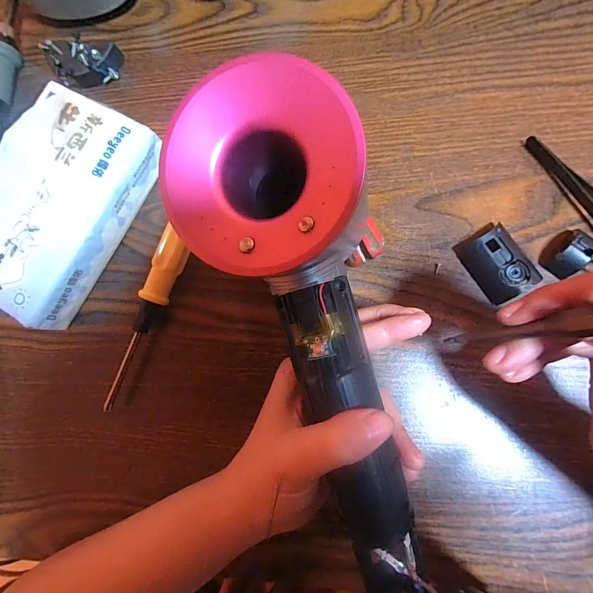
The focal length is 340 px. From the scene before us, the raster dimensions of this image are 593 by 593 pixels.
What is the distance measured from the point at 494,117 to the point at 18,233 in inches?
12.64

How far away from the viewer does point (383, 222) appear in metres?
0.23

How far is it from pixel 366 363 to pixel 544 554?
17.5 centimetres

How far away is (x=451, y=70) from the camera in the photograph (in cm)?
23.6

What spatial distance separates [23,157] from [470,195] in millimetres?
295

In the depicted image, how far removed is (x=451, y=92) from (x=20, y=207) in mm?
296

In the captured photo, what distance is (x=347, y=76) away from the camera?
0.804 feet

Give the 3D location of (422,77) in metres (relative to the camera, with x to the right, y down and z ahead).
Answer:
(0.089, -0.155, 0.238)

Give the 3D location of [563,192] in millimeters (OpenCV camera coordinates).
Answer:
(173, -68, 218)

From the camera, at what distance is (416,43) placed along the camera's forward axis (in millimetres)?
241

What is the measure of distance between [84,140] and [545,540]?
1.232 ft

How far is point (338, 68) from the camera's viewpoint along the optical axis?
0.814 ft

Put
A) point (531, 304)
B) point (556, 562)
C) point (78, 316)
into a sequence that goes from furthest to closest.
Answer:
point (78, 316)
point (556, 562)
point (531, 304)

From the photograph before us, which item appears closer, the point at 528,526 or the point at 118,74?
the point at 528,526

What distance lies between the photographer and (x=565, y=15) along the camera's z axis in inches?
9.03

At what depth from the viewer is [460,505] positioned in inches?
8.13

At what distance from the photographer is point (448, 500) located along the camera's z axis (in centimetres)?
20.8

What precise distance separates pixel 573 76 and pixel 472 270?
14.8 centimetres

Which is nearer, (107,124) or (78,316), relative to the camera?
(107,124)

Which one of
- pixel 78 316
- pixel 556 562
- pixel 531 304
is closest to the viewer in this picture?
pixel 531 304

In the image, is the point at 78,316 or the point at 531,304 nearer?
the point at 531,304

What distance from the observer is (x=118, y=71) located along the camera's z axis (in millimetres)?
265

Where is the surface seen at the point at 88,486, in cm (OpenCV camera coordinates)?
(-15.0, 13.7, 24.3)
